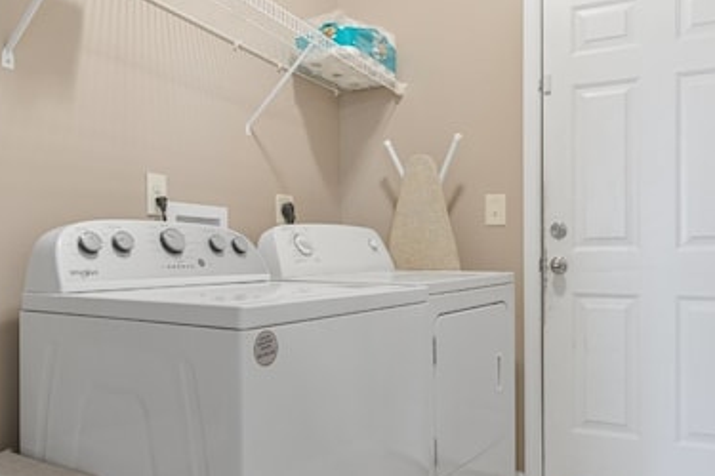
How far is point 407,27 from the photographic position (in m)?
2.56

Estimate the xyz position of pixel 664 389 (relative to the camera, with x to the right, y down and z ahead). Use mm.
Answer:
(1068, 529, 2133)

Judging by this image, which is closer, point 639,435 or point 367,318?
point 367,318

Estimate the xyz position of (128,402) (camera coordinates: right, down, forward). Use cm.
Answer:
(-40, 29, 103)

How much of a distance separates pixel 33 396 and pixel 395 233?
1.51 meters

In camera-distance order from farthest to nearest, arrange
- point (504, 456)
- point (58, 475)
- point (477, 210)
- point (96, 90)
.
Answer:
point (477, 210) > point (504, 456) > point (96, 90) > point (58, 475)

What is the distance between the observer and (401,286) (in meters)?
1.39

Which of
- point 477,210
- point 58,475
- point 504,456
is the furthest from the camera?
point 477,210

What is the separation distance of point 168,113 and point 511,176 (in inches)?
52.0

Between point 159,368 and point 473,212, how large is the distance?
1677mm

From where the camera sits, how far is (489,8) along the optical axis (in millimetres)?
2411

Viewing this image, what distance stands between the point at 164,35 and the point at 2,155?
2.05 feet

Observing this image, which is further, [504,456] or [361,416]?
[504,456]

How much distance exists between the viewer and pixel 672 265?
6.97 feet

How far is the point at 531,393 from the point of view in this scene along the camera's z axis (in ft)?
7.55

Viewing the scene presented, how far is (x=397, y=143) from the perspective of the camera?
258 centimetres

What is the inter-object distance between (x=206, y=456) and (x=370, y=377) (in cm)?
37

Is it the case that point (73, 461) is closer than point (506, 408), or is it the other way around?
point (73, 461)

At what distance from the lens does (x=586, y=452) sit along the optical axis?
7.34ft

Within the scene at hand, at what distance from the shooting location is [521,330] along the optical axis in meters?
2.33

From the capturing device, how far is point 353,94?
2656 mm

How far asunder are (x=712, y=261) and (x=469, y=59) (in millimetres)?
1154

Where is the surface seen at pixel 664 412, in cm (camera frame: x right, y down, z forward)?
(107, 61, 213)
